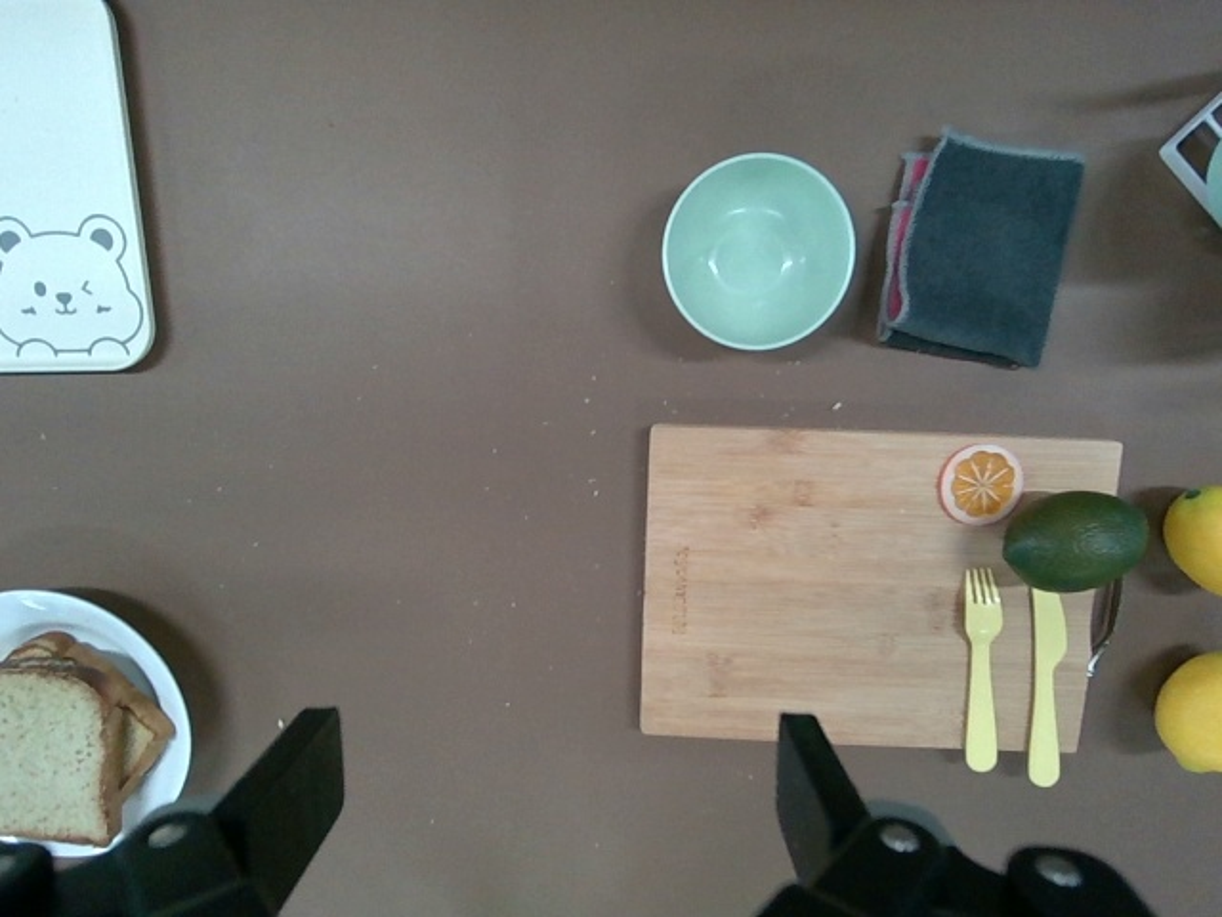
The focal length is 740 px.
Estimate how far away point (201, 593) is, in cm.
58.3
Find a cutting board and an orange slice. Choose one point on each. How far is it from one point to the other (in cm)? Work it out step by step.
Cutting board: pixel (808, 558), depth ≈ 53.4 cm
Orange slice: pixel (982, 476), depth ≈ 51.3 cm
Difference across the image ≈ 13.1 cm
Depth difference = 53.4 - 51.3 = 2.1 cm
Distance = √(difference across the image² + depth difference²) = √(13.1² + 2.1²) = 13.3 cm
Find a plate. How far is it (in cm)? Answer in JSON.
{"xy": [31, 612], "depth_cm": 56.5}
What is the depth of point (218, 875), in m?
0.10
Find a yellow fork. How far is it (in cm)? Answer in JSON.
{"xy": [982, 600], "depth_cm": 52.3}
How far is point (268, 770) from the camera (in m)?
0.12
